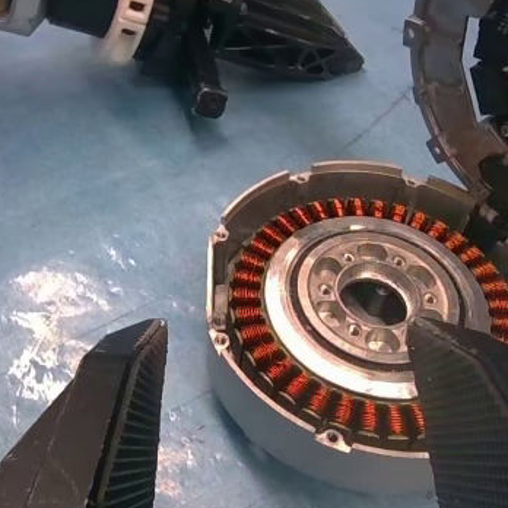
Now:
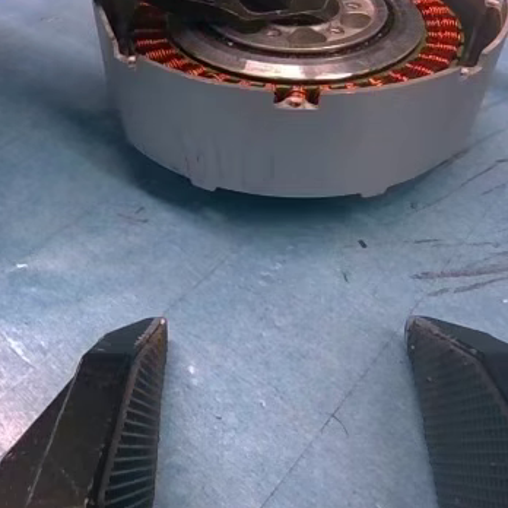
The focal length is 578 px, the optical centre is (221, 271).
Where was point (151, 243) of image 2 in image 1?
[199, 467]
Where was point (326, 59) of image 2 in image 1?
[381, 373]
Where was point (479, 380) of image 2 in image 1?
on the gripper
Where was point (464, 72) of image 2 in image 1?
hidden
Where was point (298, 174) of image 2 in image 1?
[325, 473]
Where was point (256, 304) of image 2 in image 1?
out of view
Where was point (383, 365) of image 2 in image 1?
out of view
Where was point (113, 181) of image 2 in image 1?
[187, 390]
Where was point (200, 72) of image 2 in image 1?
[274, 351]
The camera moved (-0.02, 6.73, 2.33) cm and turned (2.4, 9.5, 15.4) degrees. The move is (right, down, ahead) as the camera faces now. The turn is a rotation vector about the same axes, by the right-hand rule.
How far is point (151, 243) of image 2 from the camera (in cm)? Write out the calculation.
Match in image 1: (199, 467)
Lens distortion: small
With the camera's turn undone = (199, 467) rotated by (-2.4, -9.5, -15.4) degrees = (160, 509)
Parallax in y = 509 − 243 = 266 px
Pixels from centre = 509 − 271 = 238 px
Depth = (focal length × move down − pixels from centre × move ahead) / parallax = (578 × 6.73 − 238 × 2.33) / 266 = (3889.94 − 554.54) / 266 = 3335.4 / 266 = 12.5 cm
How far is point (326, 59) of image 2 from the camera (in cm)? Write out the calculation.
Match in image 1: (381, 373)
Lens distortion: small
With the camera's turn undone = (381, 373) rotated by (-2.4, -9.5, -15.4) degrees = (307, 361)
Parallax in y = 361 − 59 = 302 px
Pixels from centre = 361 − 271 = 90 px
Depth = (focal length × move down − pixels from centre × move ahead) / parallax = (578 × 6.73 − 90 × 2.33) / 302 = (3889.94 − 209.7) / 302 = 3680.24 / 302 = 12.2 cm
